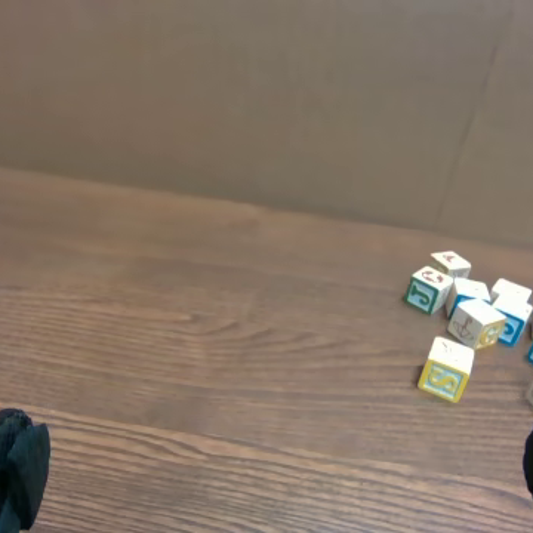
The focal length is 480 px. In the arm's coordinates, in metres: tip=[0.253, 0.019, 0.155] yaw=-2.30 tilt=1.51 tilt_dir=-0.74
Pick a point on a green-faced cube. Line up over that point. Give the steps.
Green-faced cube: pixel (427, 290)
Where the gripper would land: below the picture
Error right in the picture ≈ 0.164 m
Error up in the picture ≈ 0.302 m
Picture right, in the arm's axes = (cos(yaw), sin(yaw)) = (cos(-2.30), sin(-2.30)) = (-0.666, -0.746)
Picture up, in the arm's axes = (-sin(yaw), cos(yaw)) = (0.746, -0.666)
Move = error right × picture right + error up × picture up = 0.164 × (-0.666, -0.746) + 0.302 × (0.746, -0.666) = (0.116, -0.323) m
Goal = tip + move = (0.253, 0.019) + (0.116, -0.323) = (0.369, -0.304) m
Length of the move = √(0.116² + (-0.323)²) = 0.343 m
Lined up to begin with (within 0.02 m)? 0.343 ≥ 0.02, so no
